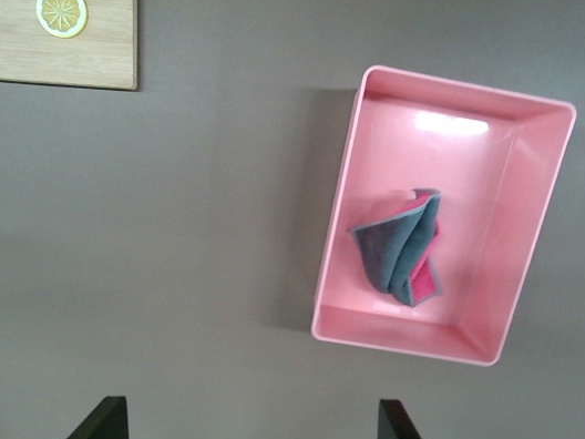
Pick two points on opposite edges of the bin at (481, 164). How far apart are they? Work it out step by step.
True size ≈ 32.5 cm
Opposite edges: (414, 354), (469, 84)
Size in the image = √((469 - 414)² + (354 - 84)²) = 276 px
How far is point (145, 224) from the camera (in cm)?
59.3
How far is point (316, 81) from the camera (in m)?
0.552
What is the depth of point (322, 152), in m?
0.574
